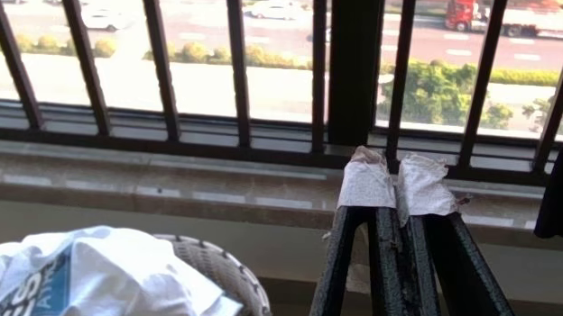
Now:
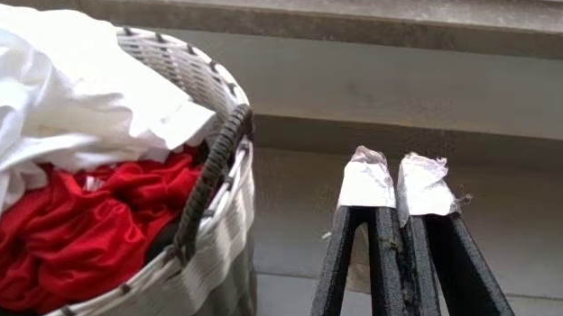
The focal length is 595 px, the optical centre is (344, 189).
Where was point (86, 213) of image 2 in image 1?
out of view
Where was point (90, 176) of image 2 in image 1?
out of view
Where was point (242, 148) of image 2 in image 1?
out of view
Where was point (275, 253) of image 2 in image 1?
out of view
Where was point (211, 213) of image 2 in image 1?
out of view
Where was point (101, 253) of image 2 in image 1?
out of view
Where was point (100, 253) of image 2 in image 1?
out of view
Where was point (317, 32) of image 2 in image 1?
[316, 223]
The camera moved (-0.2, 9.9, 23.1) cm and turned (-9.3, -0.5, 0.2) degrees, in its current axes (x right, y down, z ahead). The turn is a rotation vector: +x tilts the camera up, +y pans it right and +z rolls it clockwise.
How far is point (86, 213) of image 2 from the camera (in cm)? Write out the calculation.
In image 1: out of view, so can't triangulate
Depth ≈ 45.3 cm
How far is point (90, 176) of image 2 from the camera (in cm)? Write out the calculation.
In image 1: out of view, so can't triangulate
Depth ≈ 47.6 cm
